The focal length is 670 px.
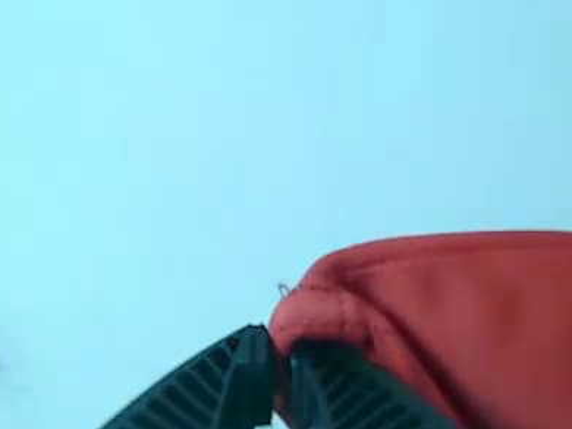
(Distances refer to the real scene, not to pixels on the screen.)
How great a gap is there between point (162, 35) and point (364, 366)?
0.34 meters

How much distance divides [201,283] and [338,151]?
13.5cm

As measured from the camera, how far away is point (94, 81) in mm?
422

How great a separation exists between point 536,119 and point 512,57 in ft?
0.16

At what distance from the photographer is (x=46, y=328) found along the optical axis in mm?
478

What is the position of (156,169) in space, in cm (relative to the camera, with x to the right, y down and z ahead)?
(-8.6, -3.0, 44.6)

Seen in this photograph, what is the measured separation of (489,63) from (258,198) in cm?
18.0

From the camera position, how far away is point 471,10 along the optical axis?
17.16 inches

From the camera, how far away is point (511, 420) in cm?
14.4

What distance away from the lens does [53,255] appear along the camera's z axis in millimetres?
459

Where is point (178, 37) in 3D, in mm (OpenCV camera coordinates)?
(-67, -110, 420)

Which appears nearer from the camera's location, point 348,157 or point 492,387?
point 492,387

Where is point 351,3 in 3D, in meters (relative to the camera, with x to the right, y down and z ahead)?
(0.041, -0.134, 0.425)

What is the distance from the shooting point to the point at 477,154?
46.9 centimetres

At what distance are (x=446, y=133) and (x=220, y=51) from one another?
0.16 m

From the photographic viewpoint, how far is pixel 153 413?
0.337ft

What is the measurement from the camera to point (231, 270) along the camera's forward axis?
0.48 meters

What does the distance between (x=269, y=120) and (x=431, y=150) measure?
0.12m

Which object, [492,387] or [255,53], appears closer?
[492,387]

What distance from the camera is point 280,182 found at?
18.07 inches
